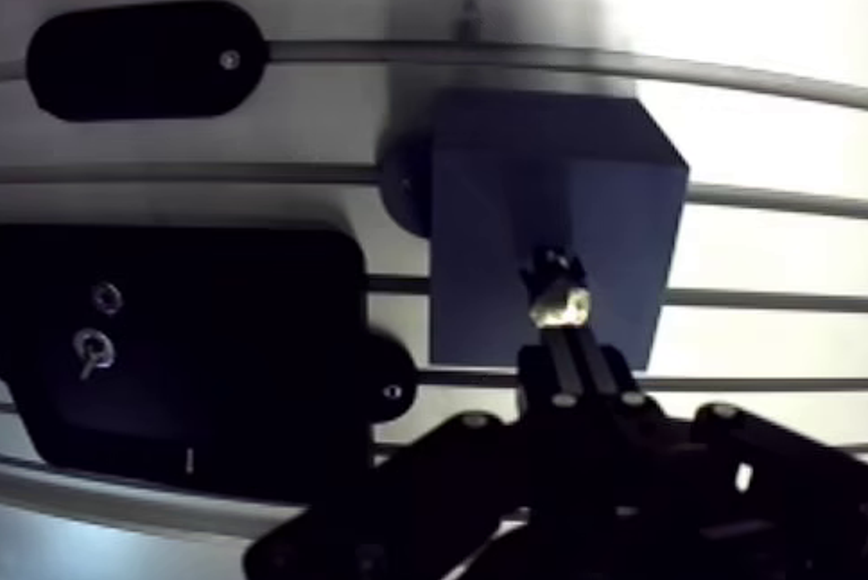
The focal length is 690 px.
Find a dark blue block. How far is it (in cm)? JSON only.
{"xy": [560, 169], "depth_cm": 18.9}
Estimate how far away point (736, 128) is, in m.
0.249
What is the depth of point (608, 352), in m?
0.164
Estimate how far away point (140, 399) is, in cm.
32.8
